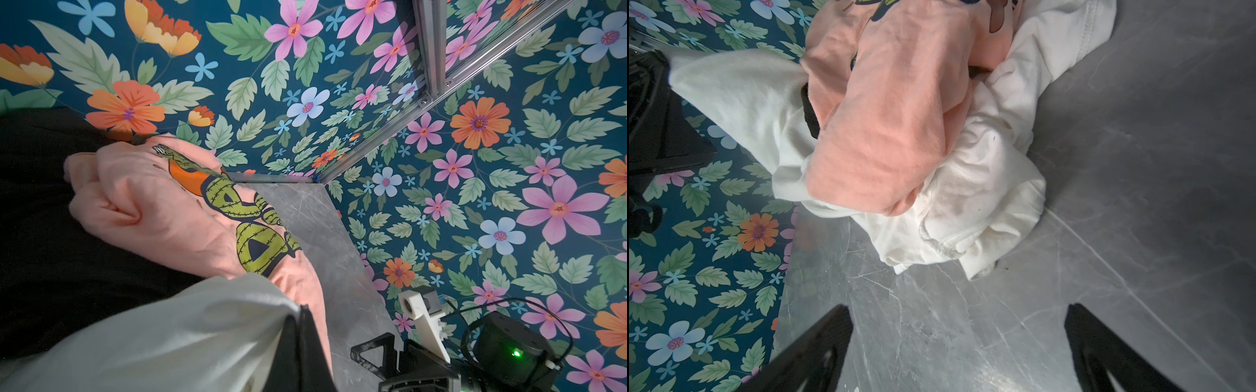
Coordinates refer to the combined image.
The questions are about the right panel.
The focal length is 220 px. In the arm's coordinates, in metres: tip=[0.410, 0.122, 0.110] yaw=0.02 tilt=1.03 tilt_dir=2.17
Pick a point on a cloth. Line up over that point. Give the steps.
Cloth: at (985, 203)
Going straight down, the gripper lands at: (1041, 296)
Error right in the image ~ -0.002 m
Error up in the image ~ 0.053 m
Image right, in the arm's axes = (cos(yaw), sin(yaw)) = (cos(0.02), sin(0.02)) = (1.000, 0.020)
Image up, in the arm's axes = (-sin(yaw), cos(yaw)) = (-0.020, 1.000)
Move = error right * image right + error up * image up = -0.002 * (1.000, 0.020) + 0.053 * (-0.020, 1.000) = (-0.003, 0.053) m
New position = tip + move = (0.410, 0.122) + (-0.003, 0.053) = (0.407, 0.175) m
Length of the move = sqrt((-0.003)**2 + 0.053**2) = 0.053 m
Lined up already (within 0.02 m)? 0.053 >= 0.02, so no
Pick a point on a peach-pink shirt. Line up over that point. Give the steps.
Peach-pink shirt: at (887, 129)
Going straight down, the gripper lands at: (1041, 296)
Error right in the image ~ -0.043 m
Error up in the image ~ 0.098 m
Image right, in the arm's axes = (cos(yaw), sin(yaw)) = (cos(0.02), sin(0.02)) = (1.000, 0.020)
Image up, in the arm's axes = (-sin(yaw), cos(yaw)) = (-0.020, 1.000)
Move = error right * image right + error up * image up = -0.043 * (1.000, 0.020) + 0.098 * (-0.020, 1.000) = (-0.045, 0.097) m
New position = tip + move = (0.410, 0.122) + (-0.045, 0.097) = (0.365, 0.219) m
Length of the move = sqrt((-0.045)**2 + 0.097**2) = 0.107 m
Lined up already (within 0.02 m)? 0.107 >= 0.02, so no
